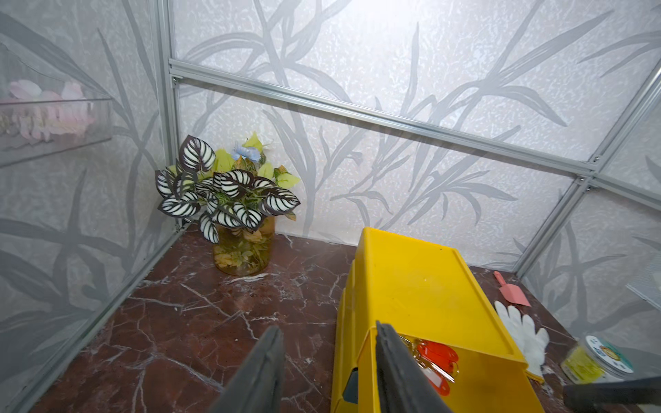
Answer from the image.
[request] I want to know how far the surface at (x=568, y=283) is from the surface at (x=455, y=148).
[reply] Straight line: 55.0 cm.
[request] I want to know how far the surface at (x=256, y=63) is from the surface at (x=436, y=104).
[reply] Straight line: 47.5 cm.
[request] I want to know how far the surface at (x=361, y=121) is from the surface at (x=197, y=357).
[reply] Straight line: 60.8 cm.
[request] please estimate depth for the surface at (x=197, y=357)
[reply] About 40.0 cm.
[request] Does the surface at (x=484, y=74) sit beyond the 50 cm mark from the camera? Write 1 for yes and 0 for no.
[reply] 1
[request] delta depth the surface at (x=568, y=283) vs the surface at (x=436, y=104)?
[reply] It's 10.9 cm farther away.
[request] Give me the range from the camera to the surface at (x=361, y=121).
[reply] It's about 63.7 cm away.
